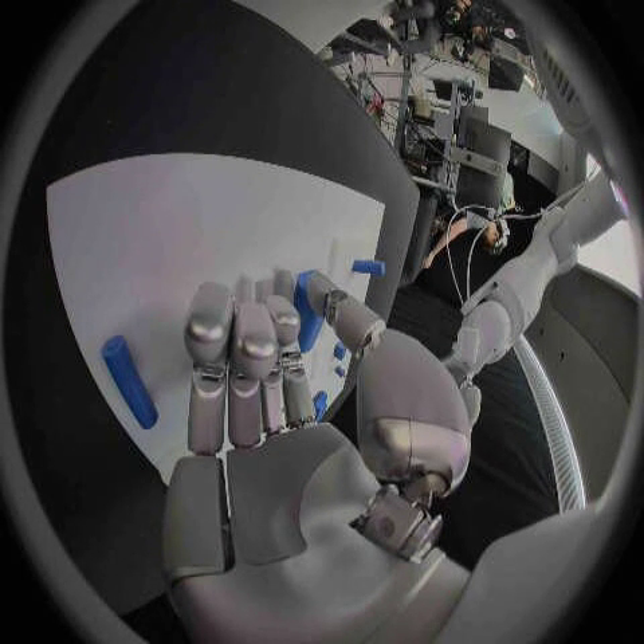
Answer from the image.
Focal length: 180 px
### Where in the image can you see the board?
175,243

